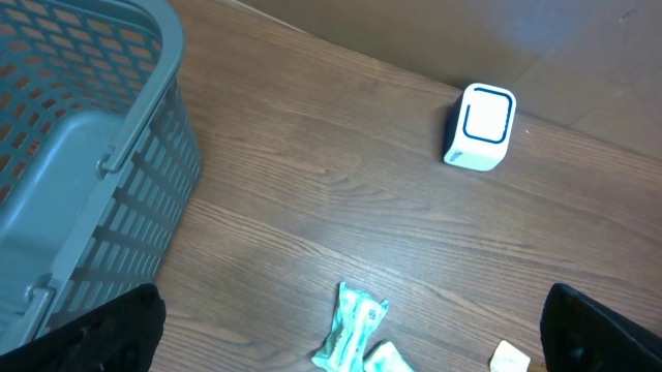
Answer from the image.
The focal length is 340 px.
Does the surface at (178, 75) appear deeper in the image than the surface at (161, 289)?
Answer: Yes.
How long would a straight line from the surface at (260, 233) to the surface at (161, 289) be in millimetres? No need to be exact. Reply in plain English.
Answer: That's roughly 161 mm.
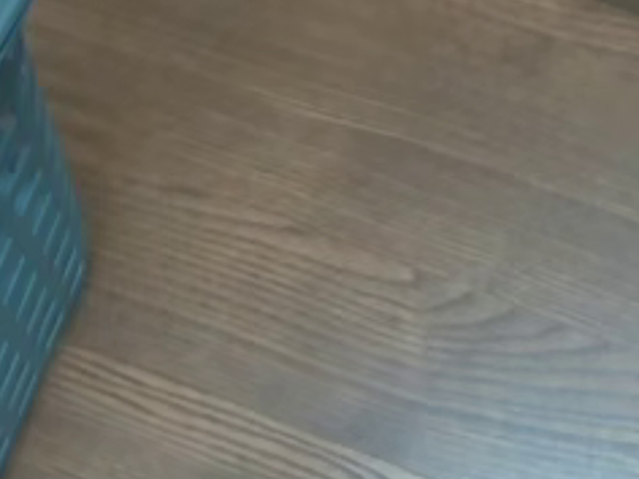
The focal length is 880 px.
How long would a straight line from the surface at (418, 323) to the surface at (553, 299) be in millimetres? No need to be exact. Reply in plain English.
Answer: That's roughly 90 mm.
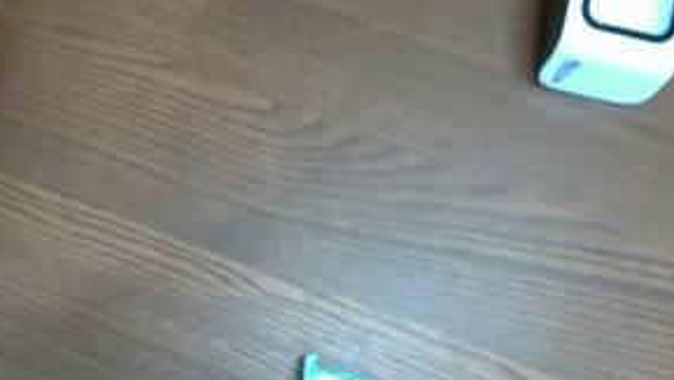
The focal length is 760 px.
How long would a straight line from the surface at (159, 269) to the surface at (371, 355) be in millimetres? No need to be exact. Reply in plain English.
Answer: That's roughly 157 mm.
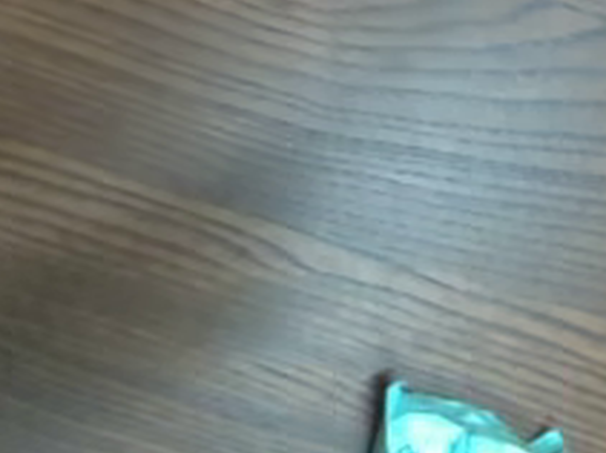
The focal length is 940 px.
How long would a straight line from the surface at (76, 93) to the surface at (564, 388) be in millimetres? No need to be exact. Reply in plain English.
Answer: That's roughly 232 mm.
